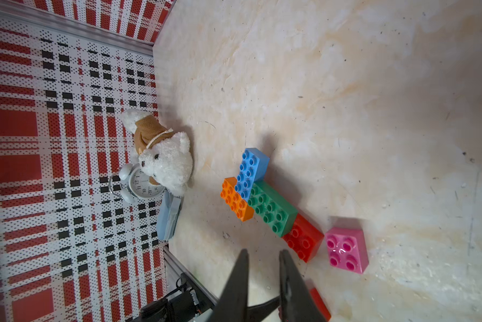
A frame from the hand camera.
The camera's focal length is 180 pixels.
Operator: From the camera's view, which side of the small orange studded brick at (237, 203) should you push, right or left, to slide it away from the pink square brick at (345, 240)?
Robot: right
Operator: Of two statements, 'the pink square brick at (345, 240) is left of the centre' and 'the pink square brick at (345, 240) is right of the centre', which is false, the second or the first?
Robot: the first
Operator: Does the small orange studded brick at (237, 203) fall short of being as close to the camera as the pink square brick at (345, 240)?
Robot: yes
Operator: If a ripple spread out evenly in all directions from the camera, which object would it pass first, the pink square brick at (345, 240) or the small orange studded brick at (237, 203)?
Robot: the pink square brick
